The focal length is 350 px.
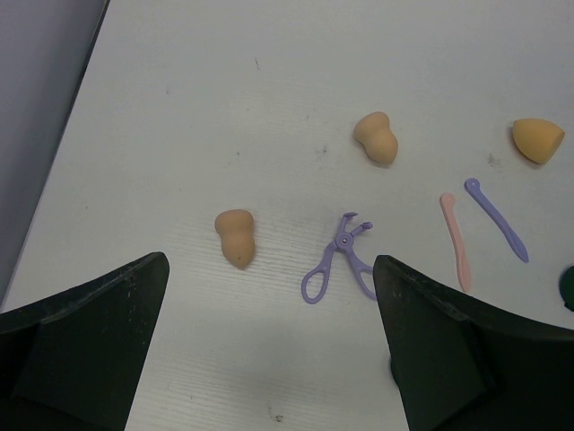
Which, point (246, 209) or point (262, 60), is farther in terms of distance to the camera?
point (262, 60)

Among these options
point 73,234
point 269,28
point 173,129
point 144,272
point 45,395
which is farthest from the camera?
point 269,28

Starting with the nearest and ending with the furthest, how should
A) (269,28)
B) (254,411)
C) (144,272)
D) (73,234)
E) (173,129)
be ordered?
(144,272)
(254,411)
(73,234)
(173,129)
(269,28)

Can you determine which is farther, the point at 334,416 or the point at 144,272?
the point at 334,416

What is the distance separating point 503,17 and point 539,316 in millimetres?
365

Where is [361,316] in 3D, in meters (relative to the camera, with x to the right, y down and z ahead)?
(0.079, 0.094, 0.349)

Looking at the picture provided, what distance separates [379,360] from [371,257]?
101mm

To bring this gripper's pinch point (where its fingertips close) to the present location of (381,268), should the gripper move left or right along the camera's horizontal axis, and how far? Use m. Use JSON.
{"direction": "right", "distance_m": 0.045}

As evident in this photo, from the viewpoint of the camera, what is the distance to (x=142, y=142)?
385mm

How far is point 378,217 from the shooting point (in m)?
0.373

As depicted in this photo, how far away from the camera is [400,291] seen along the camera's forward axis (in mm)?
117

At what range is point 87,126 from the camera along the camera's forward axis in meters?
0.389

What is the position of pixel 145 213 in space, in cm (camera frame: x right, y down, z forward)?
(-14.4, -0.9, 36.7)

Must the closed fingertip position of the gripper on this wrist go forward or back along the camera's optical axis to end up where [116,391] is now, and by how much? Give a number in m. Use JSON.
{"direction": "back", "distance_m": 0.045}

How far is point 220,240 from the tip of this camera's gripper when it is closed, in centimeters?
22.1

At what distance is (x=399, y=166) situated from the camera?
0.387 m

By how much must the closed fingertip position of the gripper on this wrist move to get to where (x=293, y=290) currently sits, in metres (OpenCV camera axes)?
(0.017, 0.052, 0.204)

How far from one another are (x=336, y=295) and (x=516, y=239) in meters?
0.204

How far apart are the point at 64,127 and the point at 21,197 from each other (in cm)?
9.3

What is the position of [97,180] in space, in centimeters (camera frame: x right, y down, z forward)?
(-19.9, -4.4, 37.4)

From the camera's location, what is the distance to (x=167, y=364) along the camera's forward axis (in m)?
0.334

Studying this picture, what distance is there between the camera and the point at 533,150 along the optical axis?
0.373 meters

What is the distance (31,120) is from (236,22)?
0.261 meters

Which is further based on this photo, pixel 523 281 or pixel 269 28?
pixel 269 28

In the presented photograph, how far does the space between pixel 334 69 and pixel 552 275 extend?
328mm

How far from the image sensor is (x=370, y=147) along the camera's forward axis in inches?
14.43

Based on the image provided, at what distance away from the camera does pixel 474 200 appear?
381 mm
